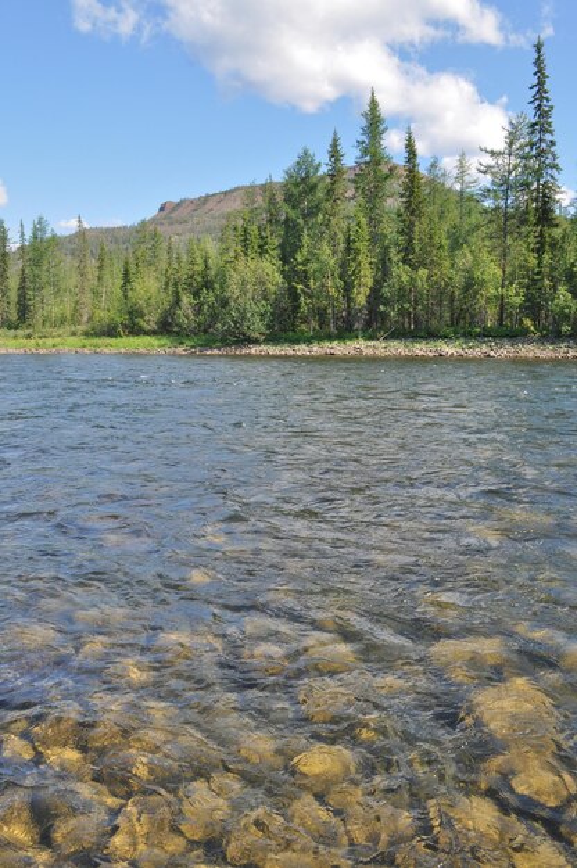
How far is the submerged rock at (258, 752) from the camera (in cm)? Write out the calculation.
Edge pixels: (239, 756), (281, 756)
True size ≈ 26.1 cm
Size in the image = 281 - 239 = 42 px
Focal length ≈ 650 px
Depth = focal length × true size / size in the image = 650 × 26.1 / 42 = 403.9 cm
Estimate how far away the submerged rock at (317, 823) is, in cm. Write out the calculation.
Edge pixels: (291, 803), (347, 844)
True size ≈ 37.1 cm
Size in the image = √((347 - 291)² + (844 - 803)²) = 69 px
Depth = focal length × true size / size in the image = 650 × 37.1 / 69 = 349.5 cm
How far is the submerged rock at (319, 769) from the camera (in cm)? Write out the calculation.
Edge pixels: (290, 765), (356, 765)
True size ≈ 39.3 cm
Size in the image = 356 - 290 = 66 px
Depth = focal length × true size / size in the image = 650 × 39.3 / 66 = 387.0 cm
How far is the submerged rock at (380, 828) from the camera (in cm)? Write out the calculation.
Edge pixels: (344, 825), (414, 825)
True size ≈ 36.9 cm
Size in the image = 414 - 344 = 70 px
Depth = focal length × true size / size in the image = 650 × 36.9 / 70 = 342.6 cm
